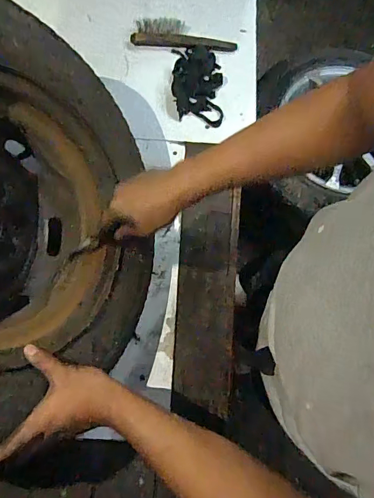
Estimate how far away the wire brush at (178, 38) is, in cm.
79.7
